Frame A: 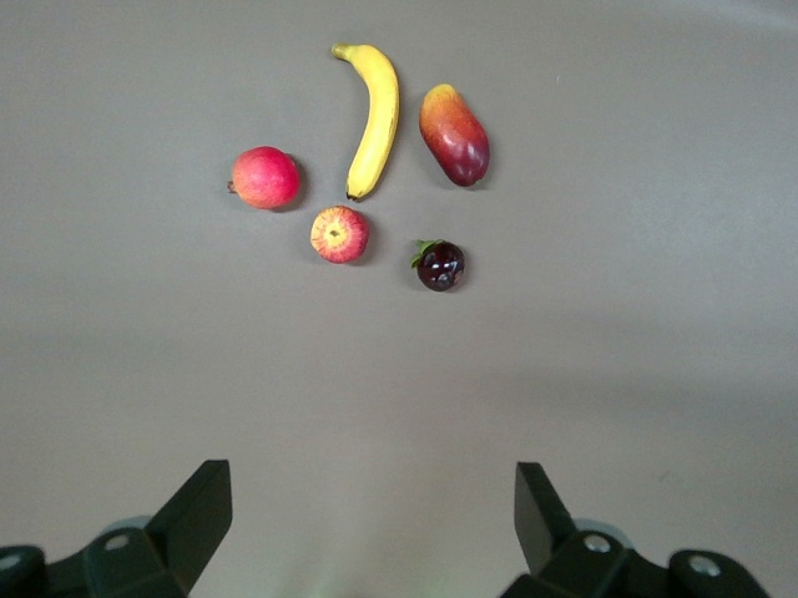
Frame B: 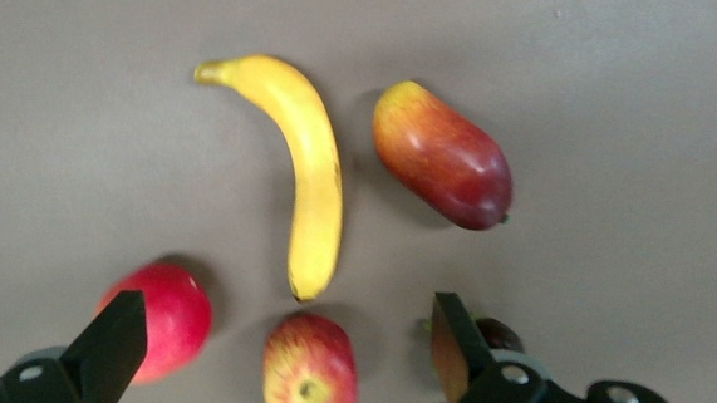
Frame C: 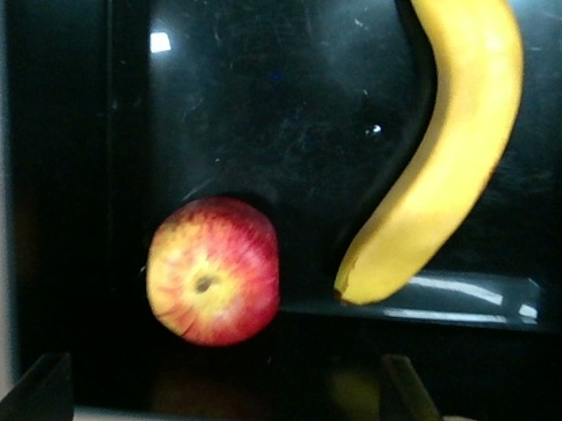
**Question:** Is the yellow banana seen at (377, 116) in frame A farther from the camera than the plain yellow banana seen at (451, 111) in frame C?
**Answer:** Yes

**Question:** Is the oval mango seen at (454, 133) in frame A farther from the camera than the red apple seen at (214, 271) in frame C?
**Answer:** Yes

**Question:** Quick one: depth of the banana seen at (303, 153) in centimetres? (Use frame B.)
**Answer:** Roughly 33.6 cm

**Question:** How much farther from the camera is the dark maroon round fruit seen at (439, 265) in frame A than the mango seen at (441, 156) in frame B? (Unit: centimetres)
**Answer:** 25.5 cm

